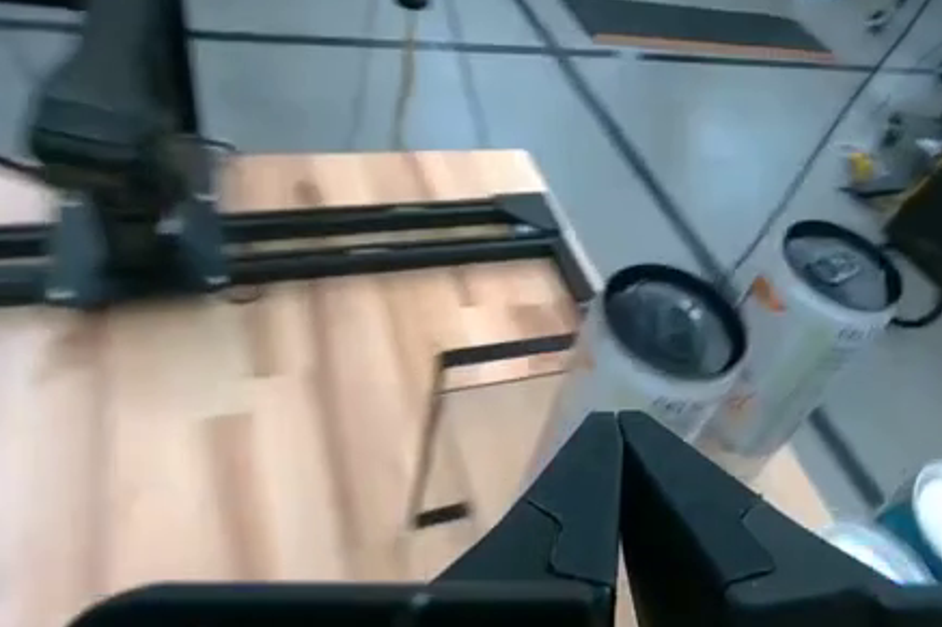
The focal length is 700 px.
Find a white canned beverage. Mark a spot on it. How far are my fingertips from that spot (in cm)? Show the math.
Where the fingertips would meet: pixel (624, 436), depth: about 10.9 cm
White canned beverage: pixel (660, 337), depth: about 24.2 cm
Ahead = object depth - fingertip depth = 24.2 - 10.9 = 13.3 cm
Right of the fingertips: about 2.6 cm
Down from the fingertips: about -1.2 cm
Distance = sqrt(ahead^2 + right^2 + down^2) = sqrt(13.3^2 + 2.6^2 + (-1.2)^2) = 13.6 cm
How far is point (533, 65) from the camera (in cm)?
275.0
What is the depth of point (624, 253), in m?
2.07
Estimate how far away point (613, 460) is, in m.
0.09
